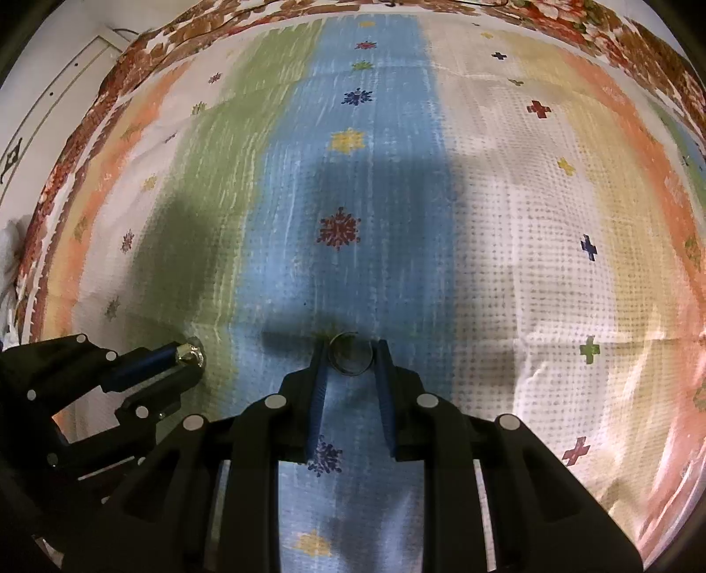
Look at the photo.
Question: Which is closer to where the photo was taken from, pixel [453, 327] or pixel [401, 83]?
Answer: pixel [453, 327]

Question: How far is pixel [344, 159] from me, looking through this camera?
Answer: 151mm

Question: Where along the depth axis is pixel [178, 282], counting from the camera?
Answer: 151mm

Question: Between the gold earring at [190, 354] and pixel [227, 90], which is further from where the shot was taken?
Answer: pixel [227, 90]

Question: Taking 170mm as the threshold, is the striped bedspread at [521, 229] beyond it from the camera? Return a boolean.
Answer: false

